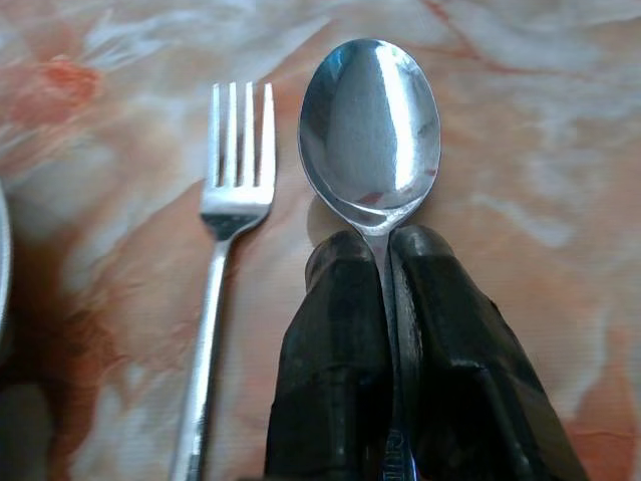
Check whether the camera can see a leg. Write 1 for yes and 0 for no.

0

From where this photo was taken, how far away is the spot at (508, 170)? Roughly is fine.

14 cm.

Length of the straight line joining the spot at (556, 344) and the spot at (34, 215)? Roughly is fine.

17 cm.

